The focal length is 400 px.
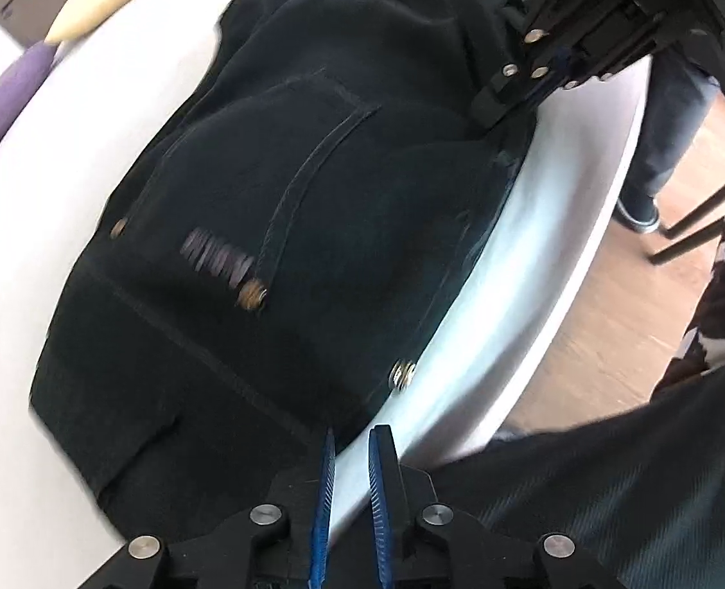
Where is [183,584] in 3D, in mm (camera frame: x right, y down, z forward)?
(-33, 52, 53)

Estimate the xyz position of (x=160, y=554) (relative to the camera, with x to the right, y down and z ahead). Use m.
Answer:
(-0.038, 0.047, 0.055)

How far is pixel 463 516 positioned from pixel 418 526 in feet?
0.03

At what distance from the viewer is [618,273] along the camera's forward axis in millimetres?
804

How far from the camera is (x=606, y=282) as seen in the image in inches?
31.64

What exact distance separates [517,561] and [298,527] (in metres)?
0.04

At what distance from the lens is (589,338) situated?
767 millimetres

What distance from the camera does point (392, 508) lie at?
0.244 ft

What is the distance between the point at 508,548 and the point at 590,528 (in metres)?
0.08

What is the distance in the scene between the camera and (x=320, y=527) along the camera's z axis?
0.07 m

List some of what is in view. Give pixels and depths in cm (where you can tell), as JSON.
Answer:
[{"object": "white bed", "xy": [548, 282]}, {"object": "wooden floor", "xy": [606, 333], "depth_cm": 76.3}, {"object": "purple cushion", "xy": [9, 102]}, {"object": "dark jeans", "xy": [298, 256]}]

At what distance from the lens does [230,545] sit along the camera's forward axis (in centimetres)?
5.9

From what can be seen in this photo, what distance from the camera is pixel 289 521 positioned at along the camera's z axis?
69 mm

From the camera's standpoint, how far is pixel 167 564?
2.18 inches

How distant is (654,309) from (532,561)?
0.95 meters
